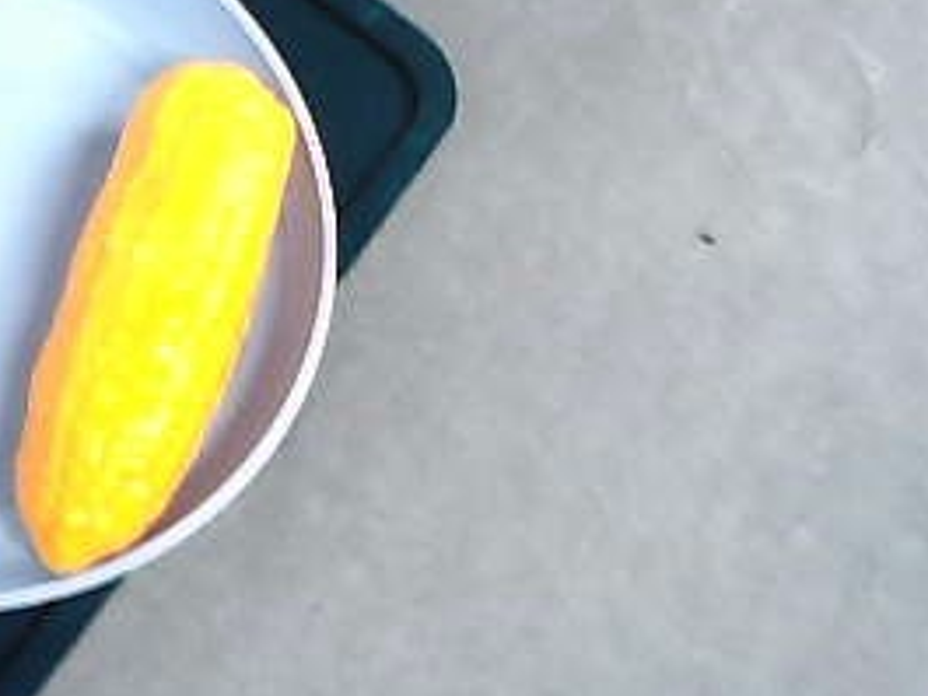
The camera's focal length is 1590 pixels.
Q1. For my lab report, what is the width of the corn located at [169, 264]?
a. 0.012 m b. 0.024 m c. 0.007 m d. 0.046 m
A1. d. 0.046 m

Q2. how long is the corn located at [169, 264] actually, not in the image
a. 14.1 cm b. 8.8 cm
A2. a. 14.1 cm

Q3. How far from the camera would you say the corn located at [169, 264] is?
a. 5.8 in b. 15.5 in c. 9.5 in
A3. b. 15.5 in

